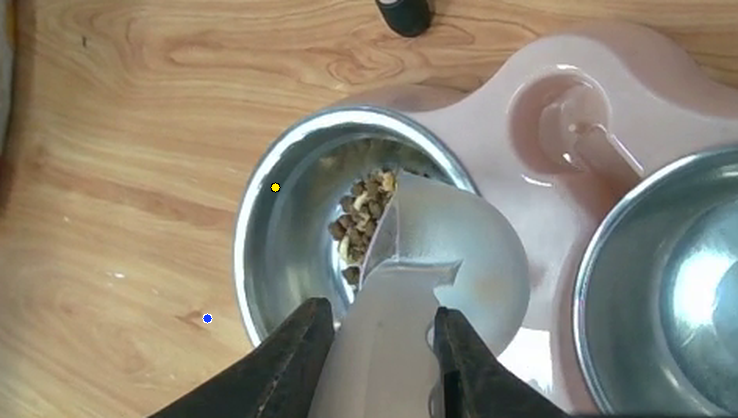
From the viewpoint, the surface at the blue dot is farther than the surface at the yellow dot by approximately 99 millimeters.
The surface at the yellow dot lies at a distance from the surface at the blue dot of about 136 millimeters.
